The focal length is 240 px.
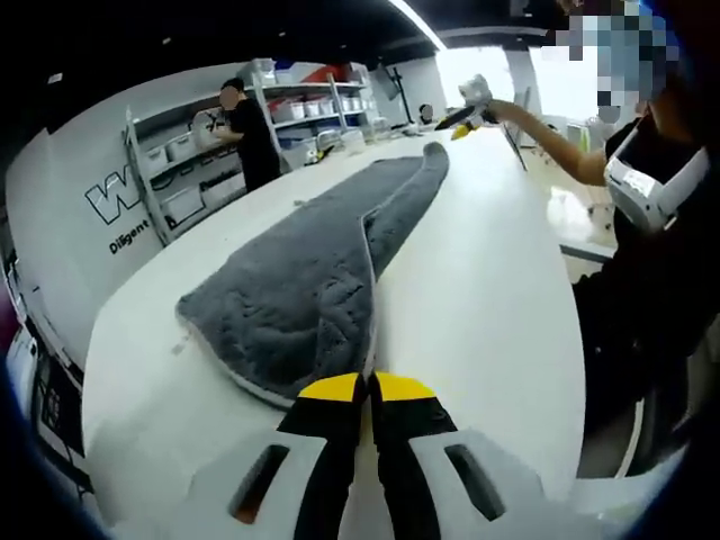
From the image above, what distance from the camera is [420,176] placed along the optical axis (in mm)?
458

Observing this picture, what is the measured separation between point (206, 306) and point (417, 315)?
0.794 ft

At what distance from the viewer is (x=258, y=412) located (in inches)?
5.01

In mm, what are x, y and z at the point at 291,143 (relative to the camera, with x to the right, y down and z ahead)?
(-1144, -1985, 3261)

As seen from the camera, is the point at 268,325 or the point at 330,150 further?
the point at 330,150

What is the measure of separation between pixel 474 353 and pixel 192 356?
251 millimetres

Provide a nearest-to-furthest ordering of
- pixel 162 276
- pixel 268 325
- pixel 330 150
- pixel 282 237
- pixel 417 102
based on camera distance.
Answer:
pixel 268 325 → pixel 282 237 → pixel 162 276 → pixel 330 150 → pixel 417 102

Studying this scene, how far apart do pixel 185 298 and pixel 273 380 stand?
23.0 cm

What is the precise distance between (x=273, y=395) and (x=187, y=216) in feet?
7.933

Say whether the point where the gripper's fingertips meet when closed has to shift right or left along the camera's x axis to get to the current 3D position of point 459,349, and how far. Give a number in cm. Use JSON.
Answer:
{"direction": "right", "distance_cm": 6.2}

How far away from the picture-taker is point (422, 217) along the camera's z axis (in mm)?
307

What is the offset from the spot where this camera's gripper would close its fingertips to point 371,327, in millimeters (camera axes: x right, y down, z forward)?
(8, -10, 40)

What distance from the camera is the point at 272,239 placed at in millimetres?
364

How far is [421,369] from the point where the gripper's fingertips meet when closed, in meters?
0.039

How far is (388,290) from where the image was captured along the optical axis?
0.664 ft

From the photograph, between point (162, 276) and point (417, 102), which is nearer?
point (162, 276)

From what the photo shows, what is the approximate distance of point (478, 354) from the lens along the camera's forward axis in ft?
0.422

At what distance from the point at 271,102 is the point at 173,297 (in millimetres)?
3688

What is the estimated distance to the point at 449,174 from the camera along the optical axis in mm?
459

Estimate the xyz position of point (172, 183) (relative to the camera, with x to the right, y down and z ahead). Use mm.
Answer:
(-2079, -928, 1835)

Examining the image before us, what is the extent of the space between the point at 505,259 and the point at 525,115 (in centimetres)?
47.7

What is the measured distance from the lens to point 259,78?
6.307 feet

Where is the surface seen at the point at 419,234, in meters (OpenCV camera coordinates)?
(0.063, -0.041, 0.271)

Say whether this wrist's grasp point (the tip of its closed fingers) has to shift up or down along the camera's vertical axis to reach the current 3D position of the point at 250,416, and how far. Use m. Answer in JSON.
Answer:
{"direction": "down", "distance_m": 0.048}

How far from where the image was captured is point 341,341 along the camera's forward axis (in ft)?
0.533

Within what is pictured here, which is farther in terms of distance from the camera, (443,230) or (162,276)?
(162,276)

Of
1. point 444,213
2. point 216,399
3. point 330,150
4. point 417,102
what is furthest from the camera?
point 417,102
